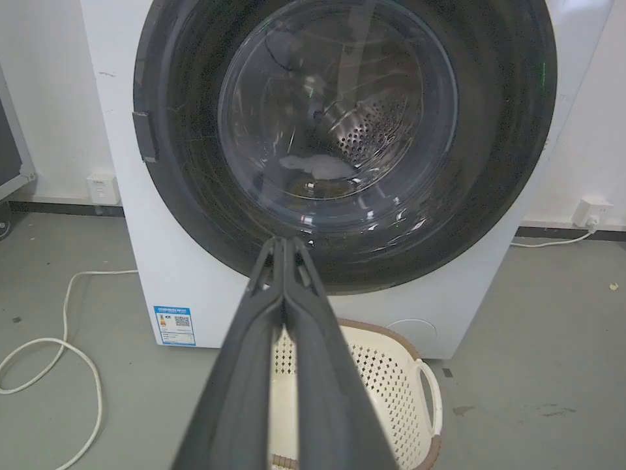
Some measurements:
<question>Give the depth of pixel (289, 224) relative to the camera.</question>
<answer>495mm</answer>
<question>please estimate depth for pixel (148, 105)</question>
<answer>360mm</answer>
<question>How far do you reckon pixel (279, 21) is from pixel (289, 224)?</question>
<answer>270mm</answer>
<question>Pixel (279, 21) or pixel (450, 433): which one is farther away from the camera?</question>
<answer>Pixel (450, 433)</answer>
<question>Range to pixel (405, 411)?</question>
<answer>522mm</answer>
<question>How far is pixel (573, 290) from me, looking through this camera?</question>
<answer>942mm</answer>
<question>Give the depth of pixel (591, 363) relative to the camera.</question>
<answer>733mm</answer>
